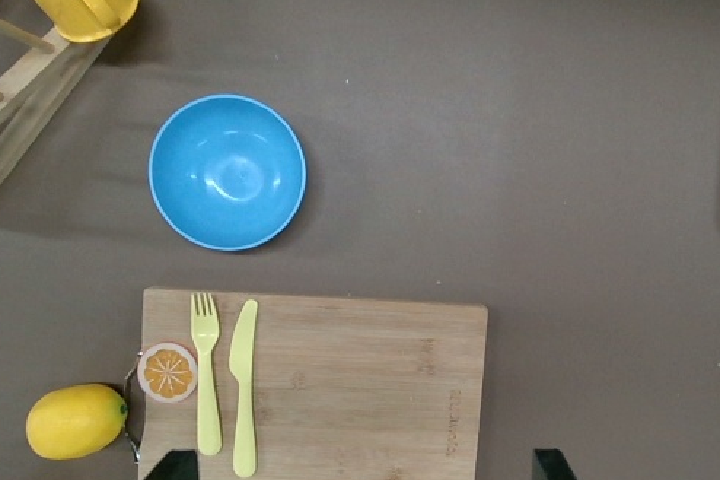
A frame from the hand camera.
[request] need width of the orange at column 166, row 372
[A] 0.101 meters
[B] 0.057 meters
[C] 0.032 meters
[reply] B
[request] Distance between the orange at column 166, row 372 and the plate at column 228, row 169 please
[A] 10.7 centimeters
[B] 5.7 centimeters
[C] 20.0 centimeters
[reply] C
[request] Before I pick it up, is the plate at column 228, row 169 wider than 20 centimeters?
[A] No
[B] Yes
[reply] A
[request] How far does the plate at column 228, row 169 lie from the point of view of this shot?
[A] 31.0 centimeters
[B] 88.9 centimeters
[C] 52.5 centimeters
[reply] C
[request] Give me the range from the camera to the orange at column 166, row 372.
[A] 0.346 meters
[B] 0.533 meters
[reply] B
